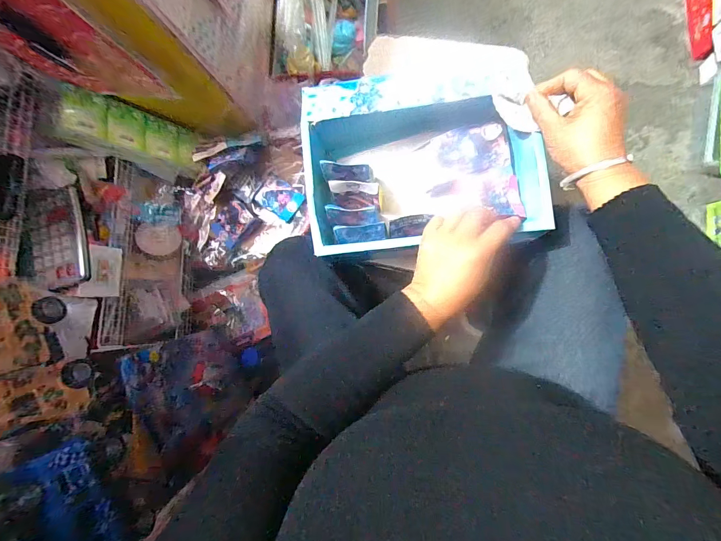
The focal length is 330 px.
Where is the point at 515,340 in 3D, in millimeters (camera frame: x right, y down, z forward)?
(203, 92, 435)

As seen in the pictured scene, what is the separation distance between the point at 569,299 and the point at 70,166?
0.729m

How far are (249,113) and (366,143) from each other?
28.5 centimetres

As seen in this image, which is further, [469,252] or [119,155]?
[119,155]

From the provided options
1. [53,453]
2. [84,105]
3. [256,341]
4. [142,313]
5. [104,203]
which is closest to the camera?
[53,453]

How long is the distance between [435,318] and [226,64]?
0.491 meters

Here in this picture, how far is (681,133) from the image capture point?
31.23 inches

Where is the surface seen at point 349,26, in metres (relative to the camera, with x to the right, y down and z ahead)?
(-0.023, -0.487, 0.662)

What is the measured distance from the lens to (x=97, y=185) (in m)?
0.537

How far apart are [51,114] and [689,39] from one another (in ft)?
4.404

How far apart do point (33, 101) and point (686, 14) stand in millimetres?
1354

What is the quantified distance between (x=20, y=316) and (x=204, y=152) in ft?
1.099

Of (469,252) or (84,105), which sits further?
(84,105)

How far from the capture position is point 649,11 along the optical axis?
835 mm

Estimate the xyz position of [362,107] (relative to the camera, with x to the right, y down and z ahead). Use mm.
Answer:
(2, -198, 402)

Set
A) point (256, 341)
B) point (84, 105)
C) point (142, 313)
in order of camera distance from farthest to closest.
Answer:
point (256, 341) → point (142, 313) → point (84, 105)

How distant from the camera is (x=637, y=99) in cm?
82.9

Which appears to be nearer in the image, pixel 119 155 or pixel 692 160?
pixel 119 155

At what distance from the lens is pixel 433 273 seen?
34.4cm

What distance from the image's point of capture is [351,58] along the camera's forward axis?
66.6cm

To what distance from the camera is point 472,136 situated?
0.428 metres

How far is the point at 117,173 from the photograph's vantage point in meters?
0.567

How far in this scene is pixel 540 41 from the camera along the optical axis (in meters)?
0.882
